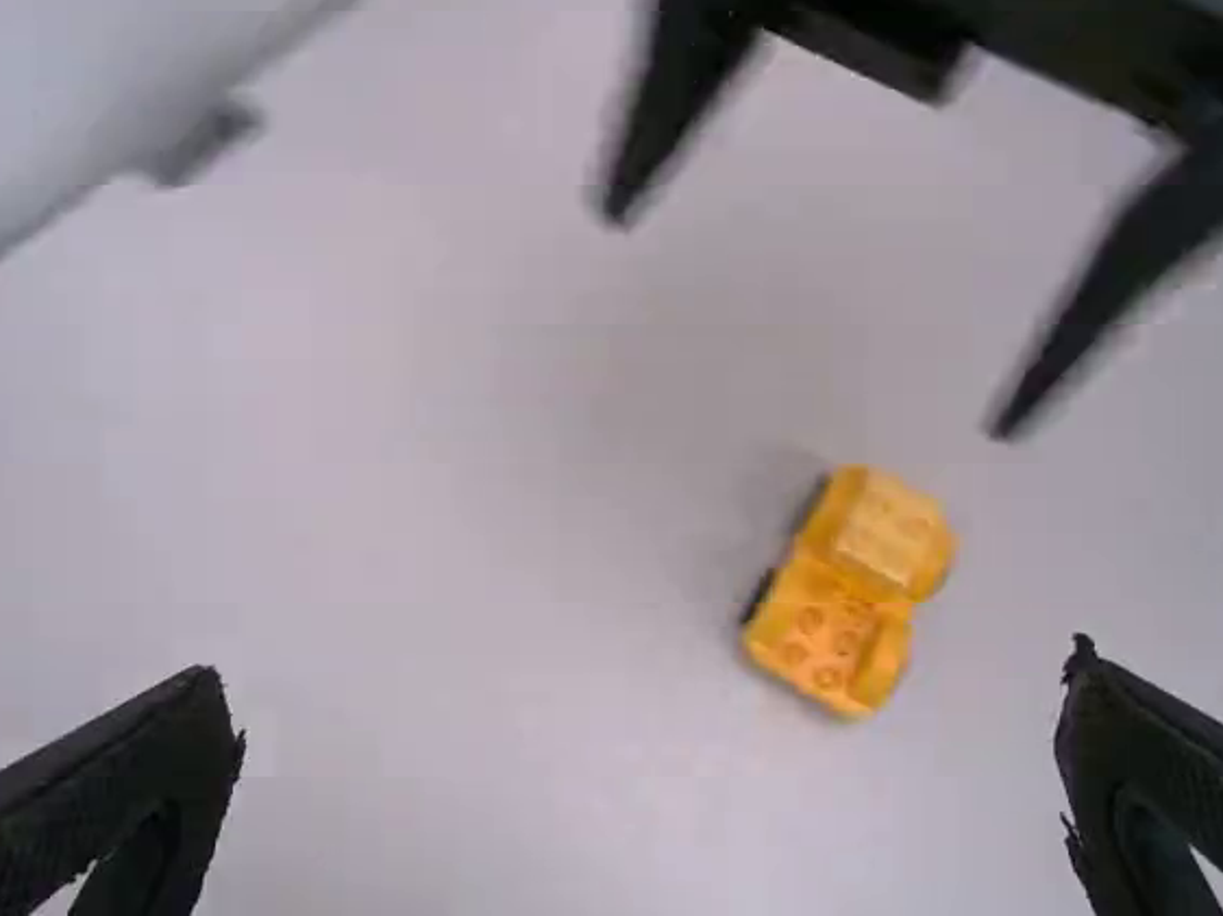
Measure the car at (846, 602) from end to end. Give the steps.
Real size ≈ 9.2 cm
Edges: (794, 693), (913, 490)
Size in the image = √((913 - 794)² + (693 - 490)²) = 235 px
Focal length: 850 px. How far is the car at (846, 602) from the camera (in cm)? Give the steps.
Depth = focal length × real size / size in the image = 850 × 9.2 / 235 = 33.3 cm
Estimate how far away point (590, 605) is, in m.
0.340
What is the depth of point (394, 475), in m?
0.357
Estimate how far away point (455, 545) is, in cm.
34.6
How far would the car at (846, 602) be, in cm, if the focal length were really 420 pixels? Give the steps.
Depth = focal length × real size / size in the image = 420 × 9.2 / 235 = 16.4 cm
